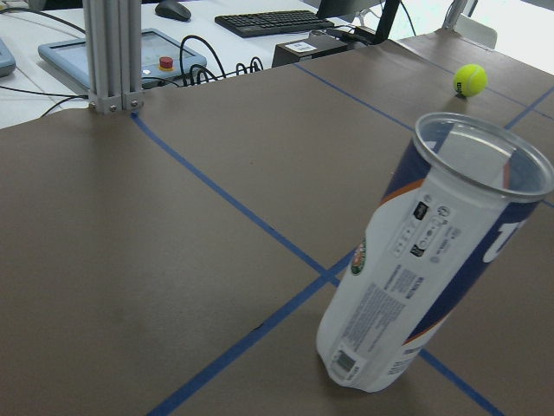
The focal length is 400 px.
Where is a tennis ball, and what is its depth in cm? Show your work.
Pixel: (470, 78)
Edge pixels: (453, 80), (486, 80)
Size in pixels = 486 - 453 = 33 px
Actual size ≈ 6.7 cm
Depth = focal length × actual size / size in pixels = 400 × 6.7 / 33 = 81.2 cm
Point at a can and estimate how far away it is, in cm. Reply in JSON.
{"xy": [468, 182], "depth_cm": 18.8}
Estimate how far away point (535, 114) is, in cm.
88.9
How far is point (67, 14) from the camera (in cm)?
105.2
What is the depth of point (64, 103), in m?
0.734
